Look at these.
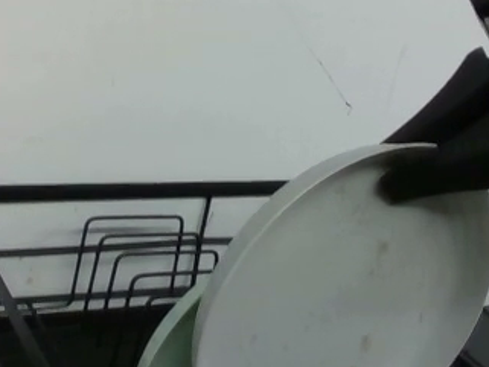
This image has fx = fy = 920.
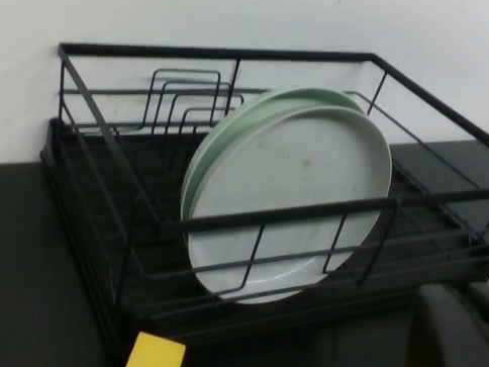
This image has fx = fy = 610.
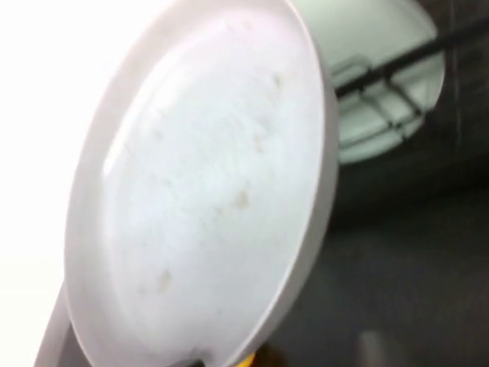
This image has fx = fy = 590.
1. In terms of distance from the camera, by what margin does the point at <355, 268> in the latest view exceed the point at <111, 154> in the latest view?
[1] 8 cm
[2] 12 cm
2
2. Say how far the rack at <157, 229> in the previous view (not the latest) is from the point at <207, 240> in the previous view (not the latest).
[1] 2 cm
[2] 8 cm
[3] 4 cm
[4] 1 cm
2
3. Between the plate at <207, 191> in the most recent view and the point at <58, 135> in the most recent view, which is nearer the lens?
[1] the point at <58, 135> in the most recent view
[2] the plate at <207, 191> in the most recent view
2
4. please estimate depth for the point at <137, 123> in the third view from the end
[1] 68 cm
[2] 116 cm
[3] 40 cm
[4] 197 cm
1
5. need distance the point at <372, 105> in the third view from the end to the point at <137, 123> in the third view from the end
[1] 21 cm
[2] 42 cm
1
